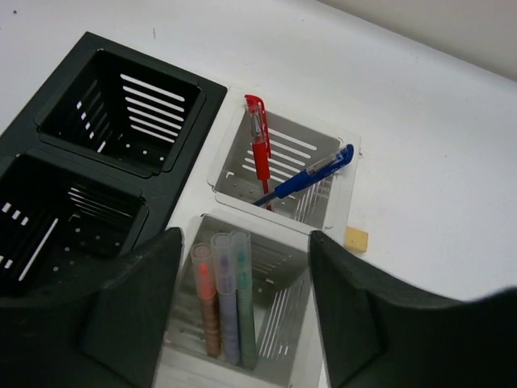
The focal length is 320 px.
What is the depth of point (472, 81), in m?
0.507
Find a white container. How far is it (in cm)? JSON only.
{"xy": [320, 206], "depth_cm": 22.2}
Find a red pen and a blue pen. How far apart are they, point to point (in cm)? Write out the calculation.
Red pen: at (261, 145), depth: about 23.3 cm
Blue pen: at (327, 166), depth: about 21.6 cm
Gap in the image plane: about 4.8 cm
Depth gap = 23.3 - 21.6 = 1.7 cm
Total distance = sqrt(gap in the image plane^2 + depth gap^2) = sqrt(4.8^2 + 1.7^2) = 5.1 cm
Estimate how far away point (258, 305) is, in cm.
27.6
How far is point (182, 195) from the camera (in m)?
0.189
